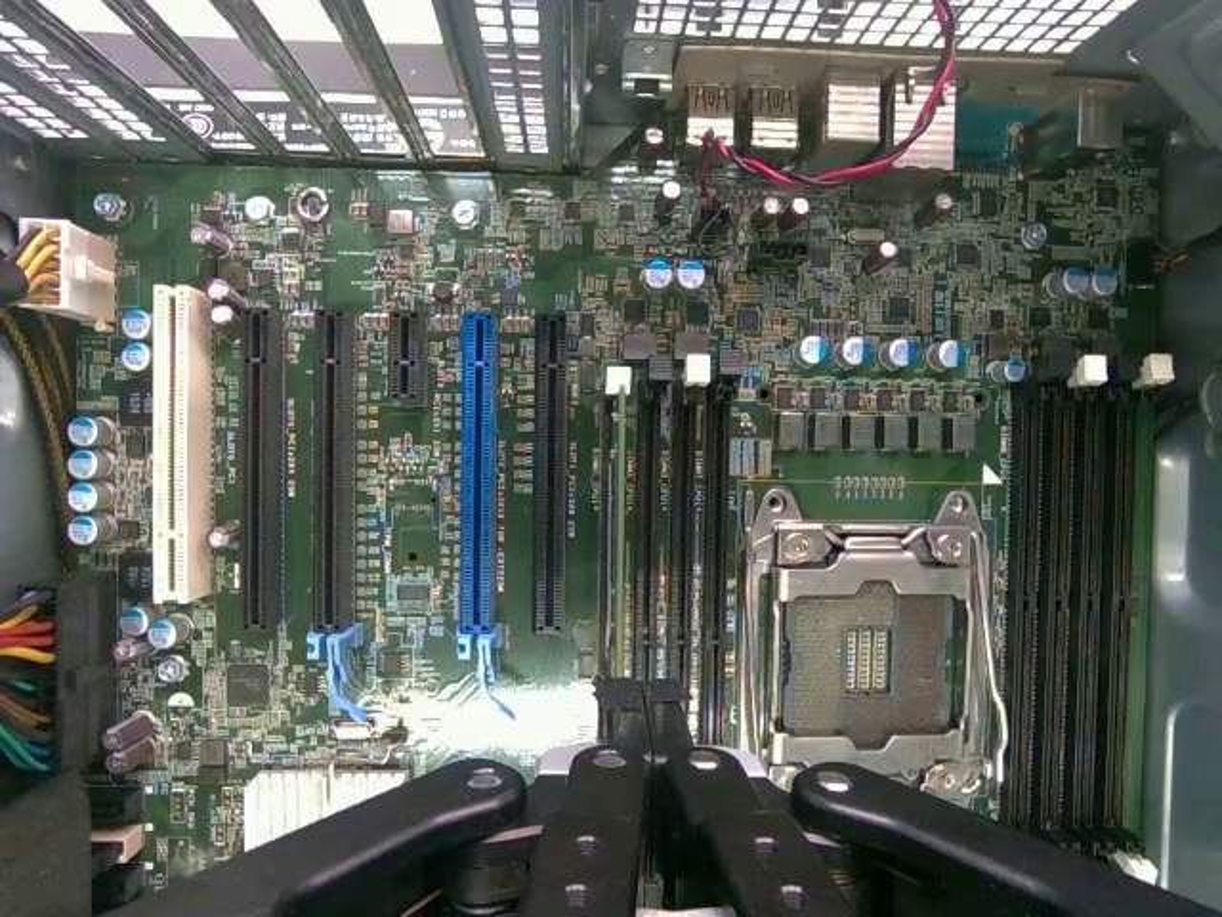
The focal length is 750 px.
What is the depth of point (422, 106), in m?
0.181
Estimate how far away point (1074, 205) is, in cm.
23.0
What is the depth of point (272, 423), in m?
0.215
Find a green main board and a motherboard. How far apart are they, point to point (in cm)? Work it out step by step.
Green main board: pixel (558, 243), depth ≈ 22.1 cm
Motherboard: pixel (506, 444), depth ≈ 22.2 cm
Offset in the image plane ≈ 6.1 cm
Depth offset = 22.2 - 22.1 = 0.1 cm
Distance = sqrt(offset in the image plane^2 + depth offset^2) = sqrt(6.1^2 + 0.1^2) = 6.1 cm
